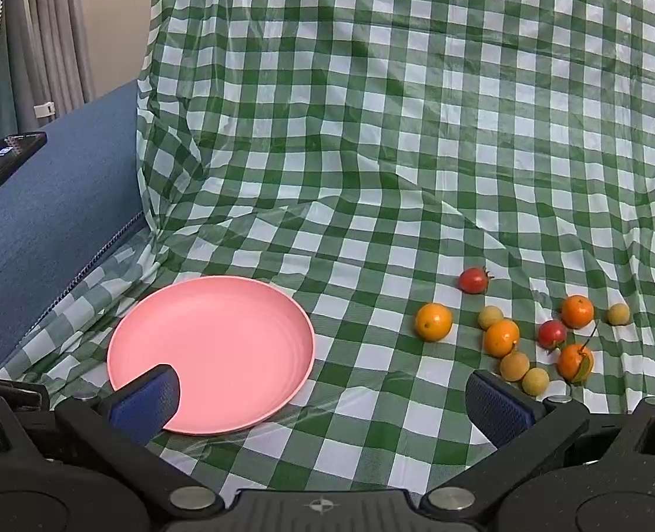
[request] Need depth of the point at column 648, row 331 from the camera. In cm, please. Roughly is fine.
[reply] It's 43 centimeters away.
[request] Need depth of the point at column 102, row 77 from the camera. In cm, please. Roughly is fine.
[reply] It's 98 centimeters away.
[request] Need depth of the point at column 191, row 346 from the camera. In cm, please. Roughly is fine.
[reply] It's 41 centimeters away.
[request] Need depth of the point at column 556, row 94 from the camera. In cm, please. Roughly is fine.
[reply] It's 60 centimeters away.
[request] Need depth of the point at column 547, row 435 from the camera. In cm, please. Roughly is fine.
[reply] It's 7 centimeters away.
